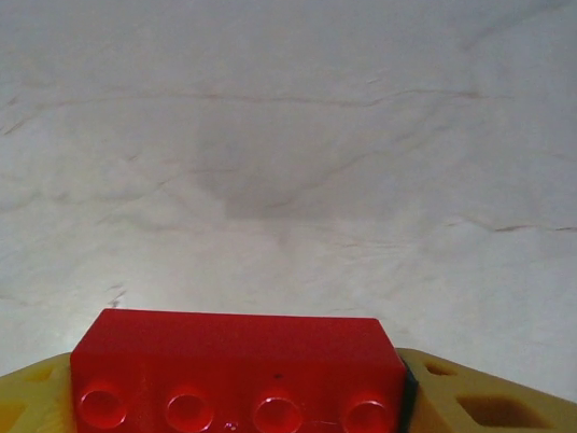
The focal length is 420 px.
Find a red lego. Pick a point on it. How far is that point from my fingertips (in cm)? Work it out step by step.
Where the fingertips would meet: at (238, 377), depth ≈ 9.3 cm
Red lego: at (183, 393), depth ≈ 7.7 cm
Ahead = object depth - fingertip depth = 7.7 - 9.3 = -1.6 cm
Right of the fingertips ≈ -1.0 cm
Down from the fingertips ≈ -0.3 cm
Distance = sqrt(ahead^2 + right^2 + down^2) = sqrt((-1.6)^2 + (-1.0)^2 + (-0.3)^2) = 1.9 cm
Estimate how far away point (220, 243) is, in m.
0.168
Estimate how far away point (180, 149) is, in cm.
16.2
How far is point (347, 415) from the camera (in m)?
0.076
